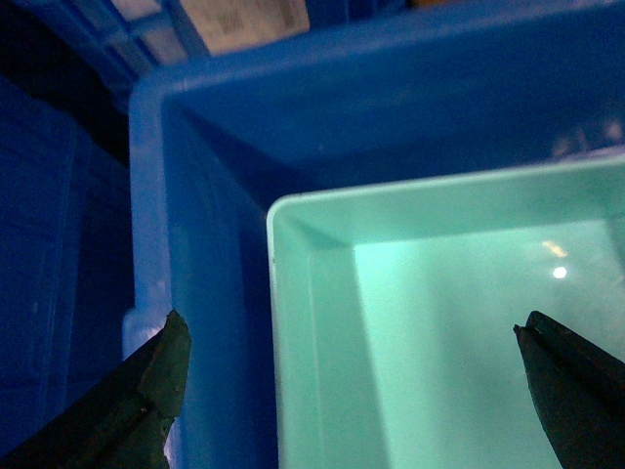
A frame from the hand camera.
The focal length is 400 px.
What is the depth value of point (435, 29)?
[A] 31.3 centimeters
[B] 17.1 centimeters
[B]
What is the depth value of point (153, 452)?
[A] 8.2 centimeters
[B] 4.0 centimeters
[A]
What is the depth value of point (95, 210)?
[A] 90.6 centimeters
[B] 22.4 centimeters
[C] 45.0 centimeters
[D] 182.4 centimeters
[C]
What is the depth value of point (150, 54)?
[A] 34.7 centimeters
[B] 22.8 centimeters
[A]
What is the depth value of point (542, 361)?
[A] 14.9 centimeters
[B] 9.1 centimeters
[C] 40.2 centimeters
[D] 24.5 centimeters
[B]
